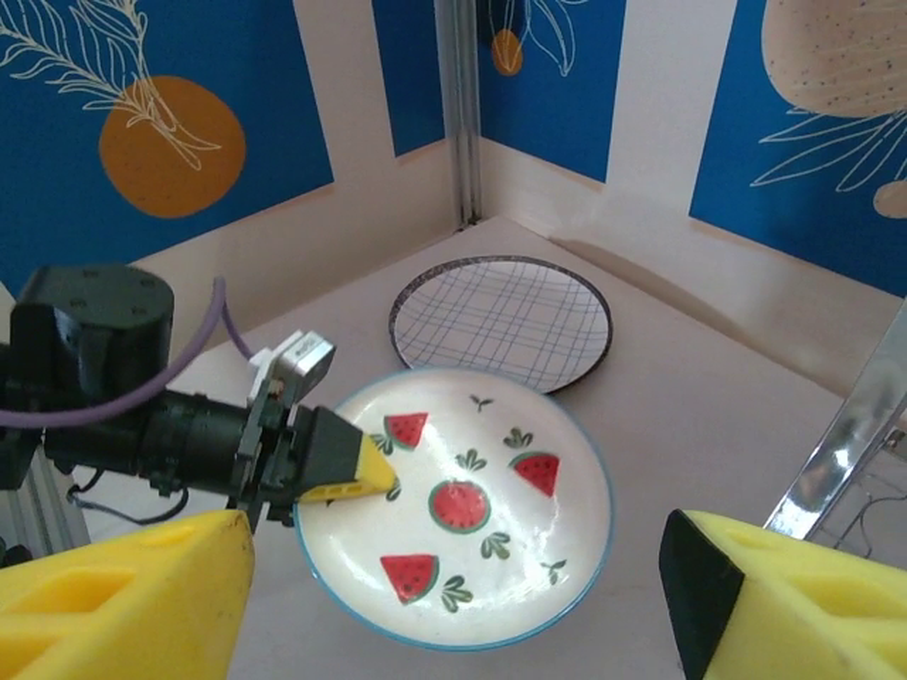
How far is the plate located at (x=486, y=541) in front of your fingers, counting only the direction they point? 186 millimetres
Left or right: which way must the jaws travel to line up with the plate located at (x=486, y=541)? right
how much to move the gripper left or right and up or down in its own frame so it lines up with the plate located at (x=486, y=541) 19 millimetres to the right and 198 millimetres down
